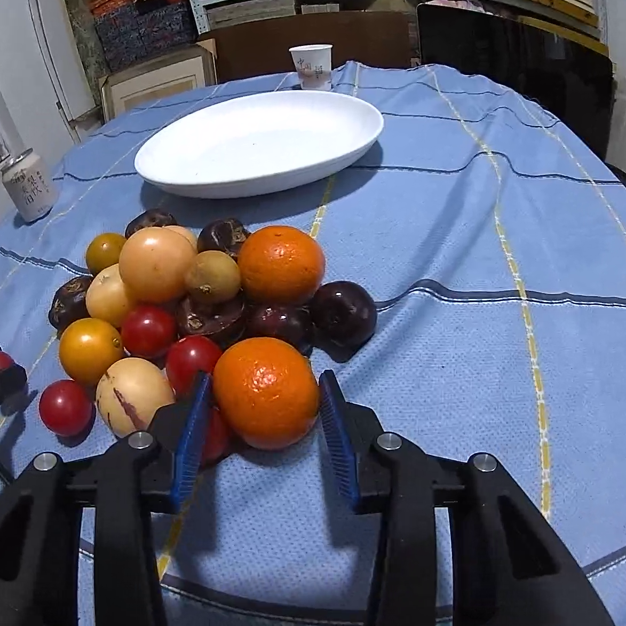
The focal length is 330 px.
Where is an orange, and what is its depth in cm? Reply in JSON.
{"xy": [263, 383], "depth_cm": 10.9}
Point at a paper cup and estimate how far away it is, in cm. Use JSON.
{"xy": [313, 61], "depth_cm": 43.4}
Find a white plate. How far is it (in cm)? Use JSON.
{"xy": [278, 140], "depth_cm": 33.1}
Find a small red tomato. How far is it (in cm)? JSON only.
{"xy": [64, 403], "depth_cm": 13.7}
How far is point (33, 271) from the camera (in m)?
0.268
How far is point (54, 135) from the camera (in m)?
1.173
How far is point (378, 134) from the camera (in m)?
0.243
